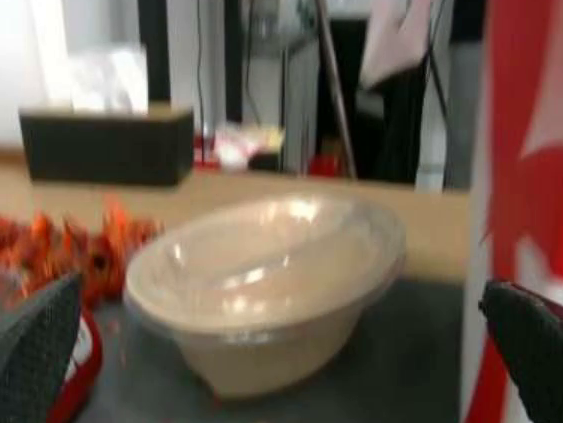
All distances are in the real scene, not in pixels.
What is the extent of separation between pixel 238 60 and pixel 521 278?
1.294 m

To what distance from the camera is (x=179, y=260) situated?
0.333 meters

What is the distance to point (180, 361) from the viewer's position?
13.46 inches

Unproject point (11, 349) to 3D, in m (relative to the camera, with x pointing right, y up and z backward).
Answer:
(-0.048, -0.018, -0.081)

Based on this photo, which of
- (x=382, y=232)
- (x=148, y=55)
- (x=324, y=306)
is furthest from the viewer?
(x=148, y=55)

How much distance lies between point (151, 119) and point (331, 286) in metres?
0.417

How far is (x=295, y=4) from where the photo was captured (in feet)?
8.590

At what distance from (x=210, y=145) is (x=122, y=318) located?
0.860m

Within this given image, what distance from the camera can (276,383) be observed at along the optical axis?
31.1cm

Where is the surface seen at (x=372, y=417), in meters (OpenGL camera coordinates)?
(0.057, -0.098, -0.302)

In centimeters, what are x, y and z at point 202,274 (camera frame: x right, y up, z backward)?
(-5.7, -3.4, -34.2)

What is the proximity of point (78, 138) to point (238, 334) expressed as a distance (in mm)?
496

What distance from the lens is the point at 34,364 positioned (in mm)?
88

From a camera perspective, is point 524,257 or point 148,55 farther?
point 148,55

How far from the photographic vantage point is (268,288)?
294 mm

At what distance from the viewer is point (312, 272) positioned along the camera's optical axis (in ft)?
1.039

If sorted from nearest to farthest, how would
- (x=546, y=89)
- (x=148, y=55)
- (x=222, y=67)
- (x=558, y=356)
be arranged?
(x=558, y=356) → (x=546, y=89) → (x=148, y=55) → (x=222, y=67)

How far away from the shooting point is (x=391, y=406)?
0.310 meters

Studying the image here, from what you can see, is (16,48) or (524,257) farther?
(16,48)

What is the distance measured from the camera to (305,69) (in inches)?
90.09

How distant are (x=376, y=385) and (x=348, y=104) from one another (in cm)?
254.7

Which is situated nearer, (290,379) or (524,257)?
(524,257)

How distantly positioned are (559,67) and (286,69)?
1.713 m
